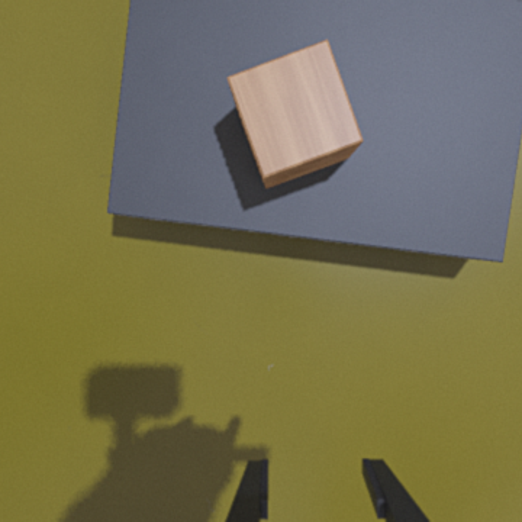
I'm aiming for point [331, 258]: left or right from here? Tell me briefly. To reach point [331, 258], the hand has to go right.
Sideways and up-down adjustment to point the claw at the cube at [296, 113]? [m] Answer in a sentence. In its own frame, the gripper should go toward the cube at [296, 113] by 0.000 m to the left and 0.111 m up.
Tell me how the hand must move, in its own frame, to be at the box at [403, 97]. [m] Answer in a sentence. Measured from the fingertips in the gripper frame, the box at [403, 97] lies 0.061 m to the right, 0.130 m up and 0.156 m forward.
